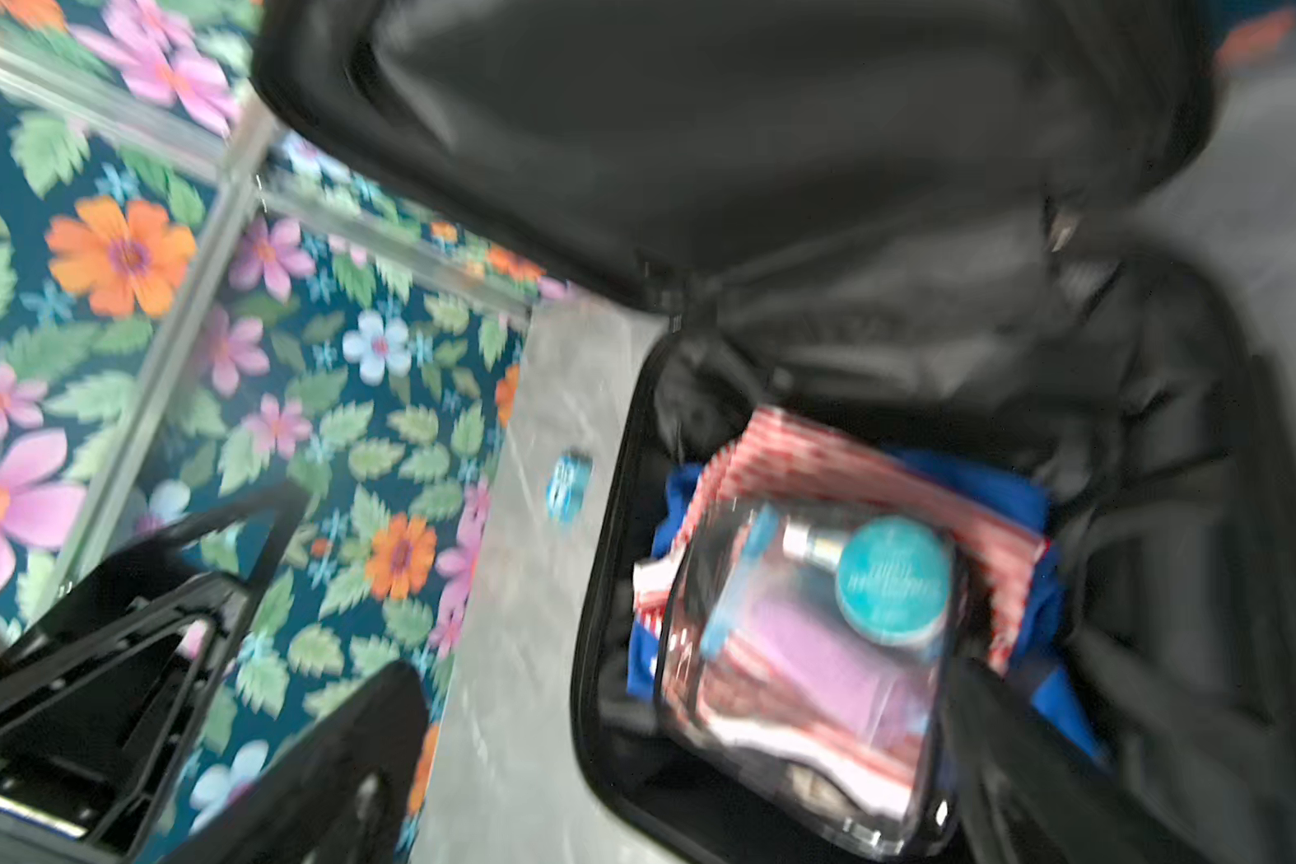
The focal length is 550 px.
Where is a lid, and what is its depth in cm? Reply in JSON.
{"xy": [985, 39], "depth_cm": 20.7}
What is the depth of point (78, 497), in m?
0.564
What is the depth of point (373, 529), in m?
0.760
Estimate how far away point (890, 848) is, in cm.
28.2
